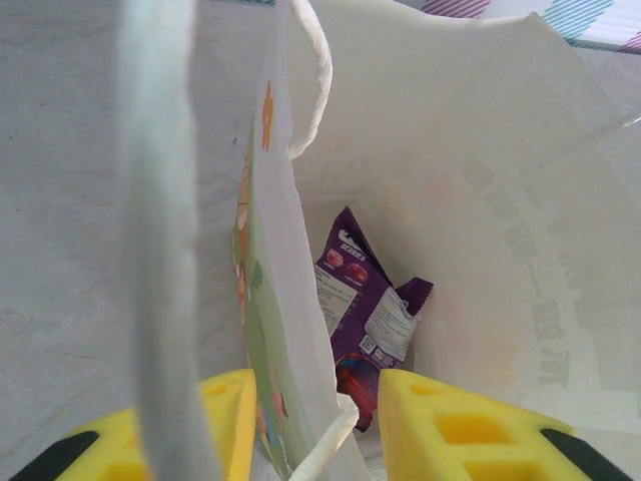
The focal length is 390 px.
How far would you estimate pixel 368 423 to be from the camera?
32.8 cm

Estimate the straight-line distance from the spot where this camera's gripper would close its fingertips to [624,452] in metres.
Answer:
0.148

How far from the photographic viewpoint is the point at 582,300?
19.0 cm

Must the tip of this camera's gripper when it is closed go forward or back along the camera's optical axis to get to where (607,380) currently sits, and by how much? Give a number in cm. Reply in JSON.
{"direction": "forward", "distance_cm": 8.0}

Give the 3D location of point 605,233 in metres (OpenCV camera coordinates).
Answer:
(0.133, -0.004, 0.178)

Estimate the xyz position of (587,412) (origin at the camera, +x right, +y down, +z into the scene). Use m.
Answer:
(0.124, 0.078, 0.177)

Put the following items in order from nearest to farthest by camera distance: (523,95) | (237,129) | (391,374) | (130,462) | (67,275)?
(130,462) → (391,374) → (523,95) → (67,275) → (237,129)

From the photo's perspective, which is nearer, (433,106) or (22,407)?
(433,106)

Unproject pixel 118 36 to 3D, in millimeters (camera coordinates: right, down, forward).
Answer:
(-209, -218, 414)

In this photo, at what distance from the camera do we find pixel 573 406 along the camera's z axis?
7.26 inches

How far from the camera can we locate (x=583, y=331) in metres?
0.188

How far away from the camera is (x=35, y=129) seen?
0.366m

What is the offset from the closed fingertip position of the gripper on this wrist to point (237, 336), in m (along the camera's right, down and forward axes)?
(-0.069, 0.049, 0.256)

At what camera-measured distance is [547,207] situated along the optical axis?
0.659 feet

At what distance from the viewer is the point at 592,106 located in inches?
6.58

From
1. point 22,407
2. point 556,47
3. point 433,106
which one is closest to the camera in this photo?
point 556,47

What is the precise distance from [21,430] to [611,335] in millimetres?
387

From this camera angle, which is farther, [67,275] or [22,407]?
[67,275]

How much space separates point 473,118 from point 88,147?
1.121ft

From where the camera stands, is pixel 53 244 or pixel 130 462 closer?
pixel 130 462

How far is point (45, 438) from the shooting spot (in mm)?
295

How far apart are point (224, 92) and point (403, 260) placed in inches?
10.34

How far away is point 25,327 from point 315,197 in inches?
10.21

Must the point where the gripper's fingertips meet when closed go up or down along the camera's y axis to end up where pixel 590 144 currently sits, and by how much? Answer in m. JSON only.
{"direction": "up", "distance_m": 0.079}

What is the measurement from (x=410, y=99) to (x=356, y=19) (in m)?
0.069

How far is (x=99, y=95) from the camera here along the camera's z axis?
0.390 m

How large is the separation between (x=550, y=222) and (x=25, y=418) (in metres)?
0.383
